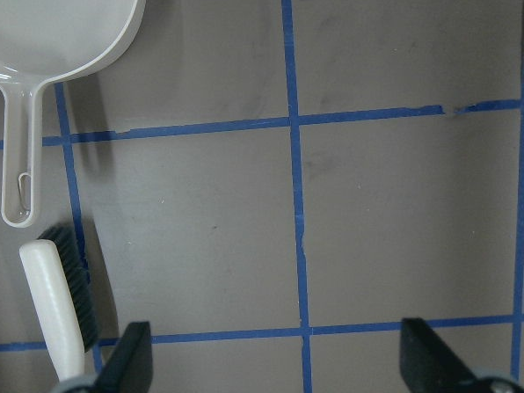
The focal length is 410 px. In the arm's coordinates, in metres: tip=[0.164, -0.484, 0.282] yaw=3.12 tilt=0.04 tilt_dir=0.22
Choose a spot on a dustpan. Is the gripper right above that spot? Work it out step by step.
Dustpan: pixel (40, 28)
Spot straight below the gripper: (267, 208)
Error right in the picture ≈ -0.230 m
Error up in the picture ≈ 0.192 m
Picture right, in the arm's axes = (cos(yaw), sin(yaw)) = (cos(3.12), sin(3.12)) = (-1.000, 0.022)
Picture up, in the arm's axes = (-sin(yaw), cos(yaw)) = (-0.022, -1.000)
Move = error right × picture right + error up × picture up = -0.230 × (-1.000, 0.022) + 0.192 × (-0.022, -1.000) = (0.226, -0.197) m
New position = tip + move = (0.164, -0.484) + (0.226, -0.197) = (0.390, -0.681) m
Distance to move = √(0.226² + (-0.197)²) = 0.300 m
Lined up (within 0.02 m)? 0.300 ≥ 0.02, so no
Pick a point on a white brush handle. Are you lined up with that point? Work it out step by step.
White brush handle: pixel (38, 254)
Spot straight below the gripper: (267, 208)
Error right in the picture ≈ -0.225 m
Error up in the picture ≈ -0.034 m
Picture right, in the arm's axes = (cos(yaw), sin(yaw)) = (cos(3.12), sin(3.12)) = (-1.000, 0.022)
Picture up, in the arm's axes = (-sin(yaw), cos(yaw)) = (-0.022, -1.000)
Move = error right × picture right + error up × picture up = -0.225 × (-1.000, 0.022) + (-0.034) × (-0.022, -1.000) = (0.226, 0.029) m
New position = tip + move = (0.164, -0.484) + (0.226, 0.029) = (0.390, -0.455) m
Distance to move = √(0.226² + 0.029²) = 0.228 m
Lined up (within 0.02 m)? 0.228 ≥ 0.02, so no
